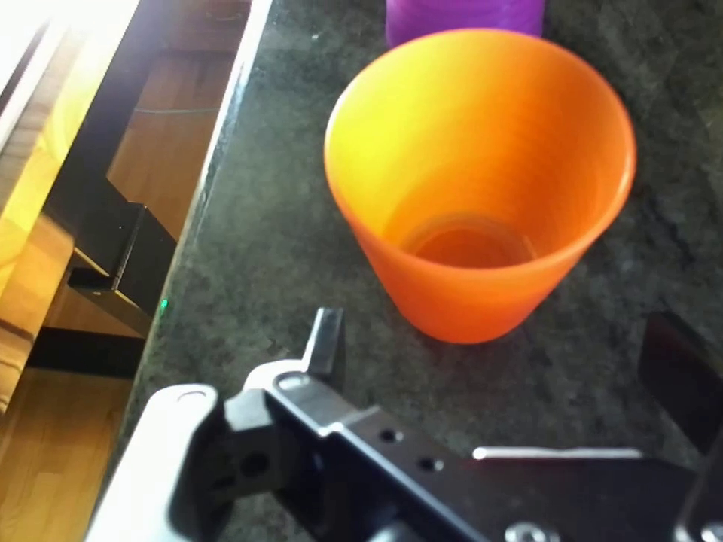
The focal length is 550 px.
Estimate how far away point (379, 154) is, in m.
0.171
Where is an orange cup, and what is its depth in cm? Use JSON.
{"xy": [467, 301], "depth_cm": 14.1}
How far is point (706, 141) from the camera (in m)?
0.234
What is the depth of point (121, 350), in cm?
110.1
